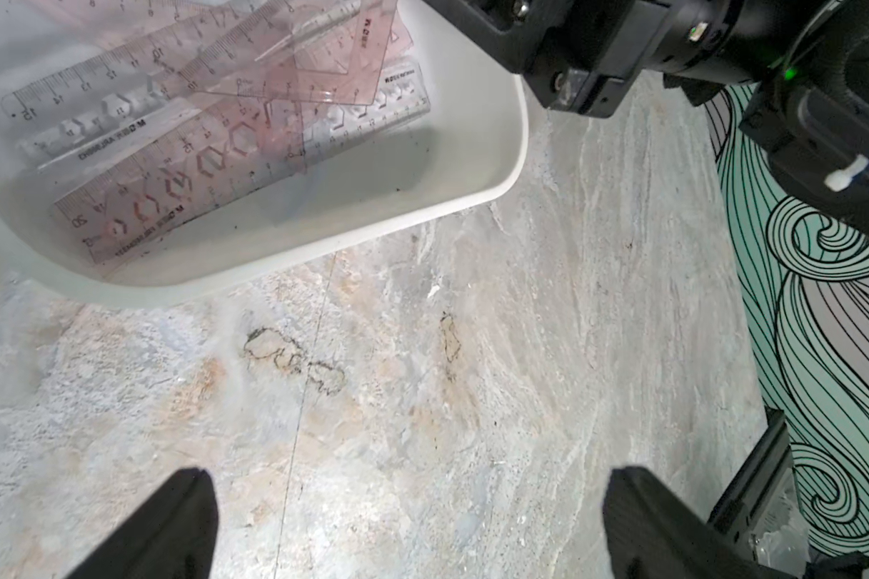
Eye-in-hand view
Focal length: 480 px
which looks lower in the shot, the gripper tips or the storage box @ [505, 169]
The gripper tips are lower in the shot.
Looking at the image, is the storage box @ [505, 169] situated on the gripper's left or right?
Right for the storage box @ [505, 169].
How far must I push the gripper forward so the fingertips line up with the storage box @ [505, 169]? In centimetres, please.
18.0 centimetres more.
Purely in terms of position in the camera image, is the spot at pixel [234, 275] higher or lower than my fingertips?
The spot at pixel [234, 275] is higher in the camera image.
